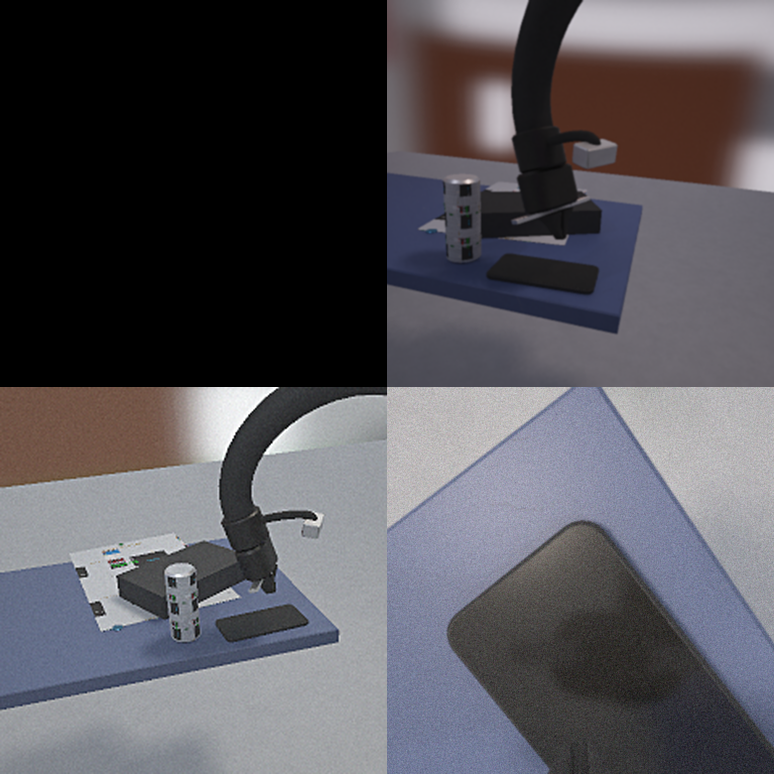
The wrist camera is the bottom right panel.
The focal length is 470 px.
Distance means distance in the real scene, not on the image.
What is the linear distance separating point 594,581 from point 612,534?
0.020m

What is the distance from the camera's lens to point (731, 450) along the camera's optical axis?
88.6cm

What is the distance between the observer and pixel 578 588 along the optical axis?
0.178 m

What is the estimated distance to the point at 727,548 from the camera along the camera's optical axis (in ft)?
2.993

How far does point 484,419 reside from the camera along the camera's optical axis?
924 millimetres

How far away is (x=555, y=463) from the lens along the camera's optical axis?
0.590 ft

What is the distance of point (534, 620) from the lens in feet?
0.595

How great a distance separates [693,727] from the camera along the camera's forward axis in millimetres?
181

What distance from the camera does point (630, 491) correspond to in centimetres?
17.9

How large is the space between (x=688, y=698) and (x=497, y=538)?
0.097m

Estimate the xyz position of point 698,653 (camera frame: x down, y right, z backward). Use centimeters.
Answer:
(2.8, 4.5, -17.8)

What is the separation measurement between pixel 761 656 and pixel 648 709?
0.048 m

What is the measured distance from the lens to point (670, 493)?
0.178 m

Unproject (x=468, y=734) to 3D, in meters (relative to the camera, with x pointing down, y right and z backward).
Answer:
(0.065, -0.048, -0.200)

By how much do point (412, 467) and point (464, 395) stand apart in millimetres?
176

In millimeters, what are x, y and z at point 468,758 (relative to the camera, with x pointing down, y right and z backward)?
(76, -48, -202)
